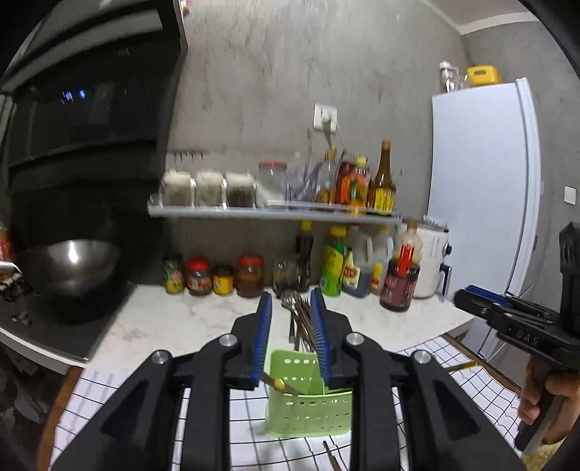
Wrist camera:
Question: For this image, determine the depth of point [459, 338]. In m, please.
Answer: 0.64m

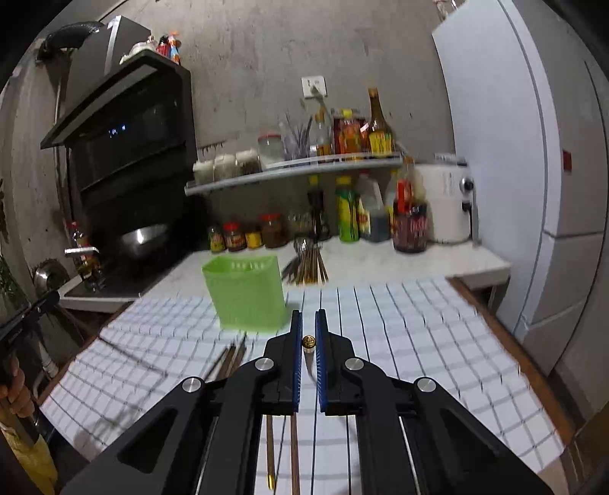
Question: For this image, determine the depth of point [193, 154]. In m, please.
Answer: 0.82m

